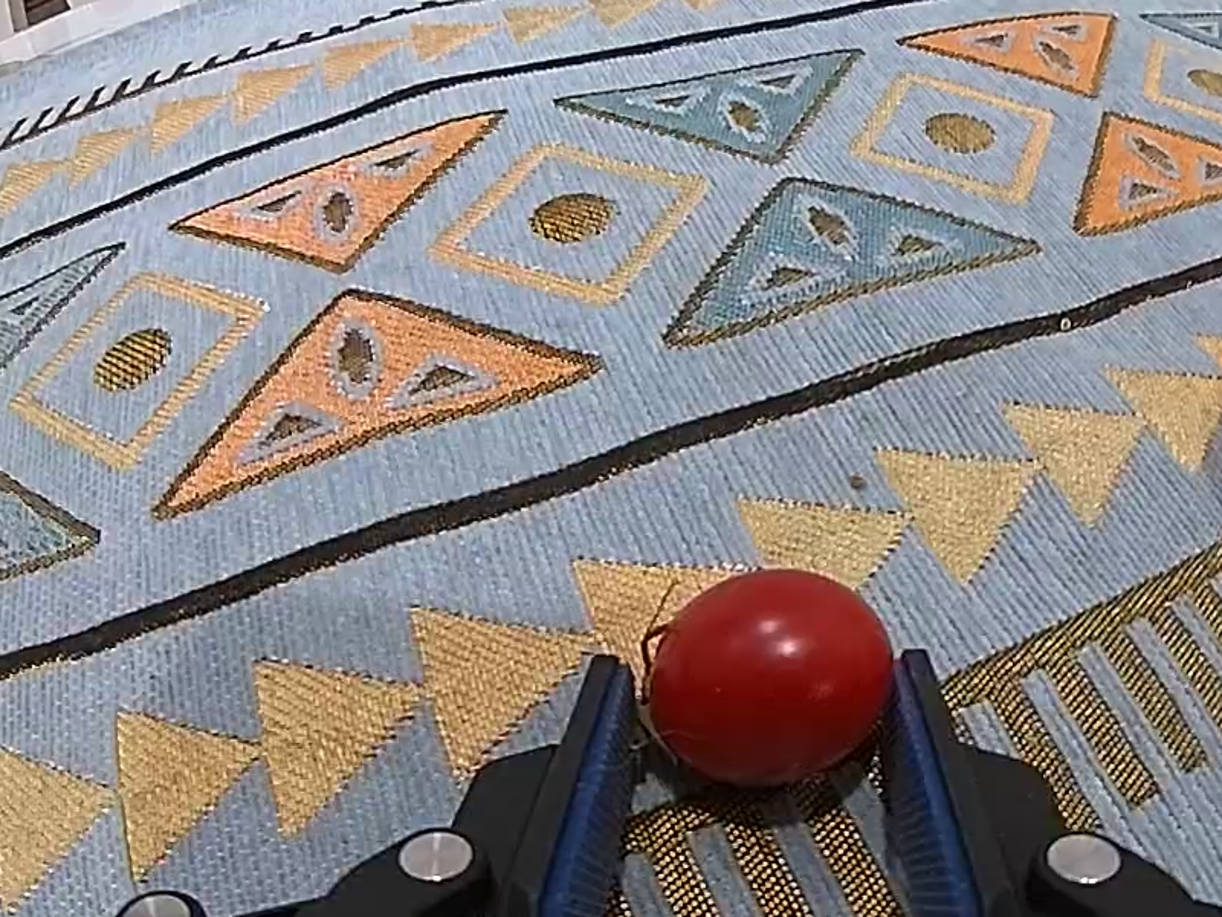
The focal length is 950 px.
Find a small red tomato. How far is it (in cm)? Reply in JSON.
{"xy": [773, 668], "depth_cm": 10.9}
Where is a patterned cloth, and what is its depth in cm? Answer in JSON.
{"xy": [188, 447], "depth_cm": 15.4}
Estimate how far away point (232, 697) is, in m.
0.125
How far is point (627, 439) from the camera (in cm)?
16.0
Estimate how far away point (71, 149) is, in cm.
21.4
